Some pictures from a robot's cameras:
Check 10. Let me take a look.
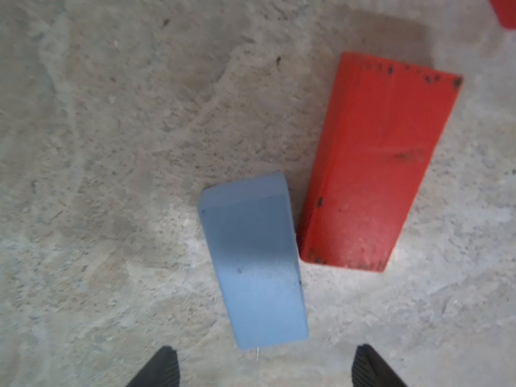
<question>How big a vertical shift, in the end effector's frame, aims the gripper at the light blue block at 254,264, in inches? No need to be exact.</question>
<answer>up: 1</answer>
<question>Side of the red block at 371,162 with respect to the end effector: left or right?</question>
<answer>right</answer>
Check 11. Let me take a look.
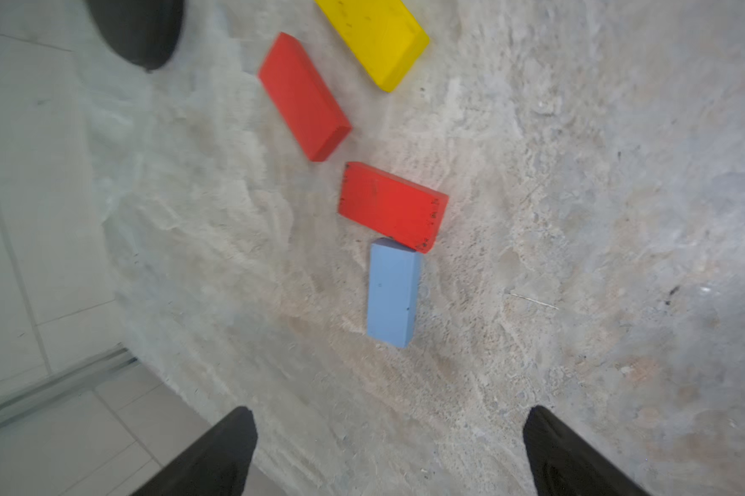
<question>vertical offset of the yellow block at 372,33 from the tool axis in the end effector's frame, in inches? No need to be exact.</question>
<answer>up: 5</answer>
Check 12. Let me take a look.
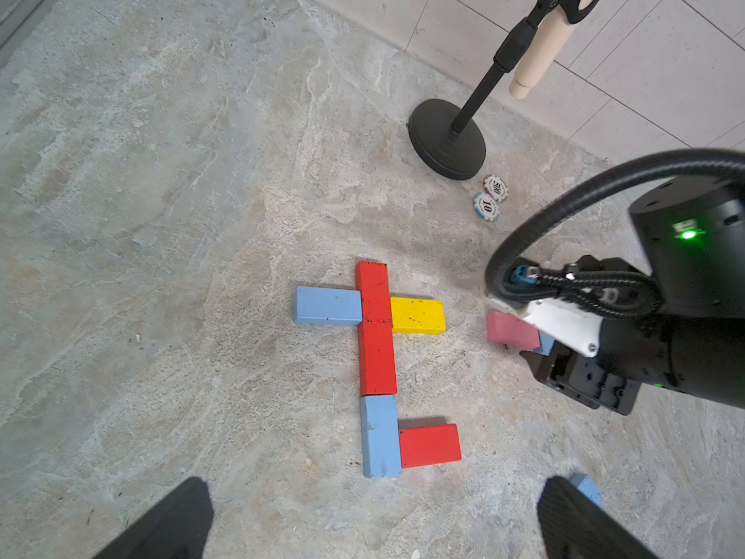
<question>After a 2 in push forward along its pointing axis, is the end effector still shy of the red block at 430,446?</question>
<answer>Yes.</answer>
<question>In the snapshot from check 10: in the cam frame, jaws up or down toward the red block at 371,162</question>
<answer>up</answer>
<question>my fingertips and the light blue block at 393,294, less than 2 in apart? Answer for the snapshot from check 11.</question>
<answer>No.</answer>
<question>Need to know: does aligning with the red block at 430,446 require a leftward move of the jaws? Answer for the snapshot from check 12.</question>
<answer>No.</answer>
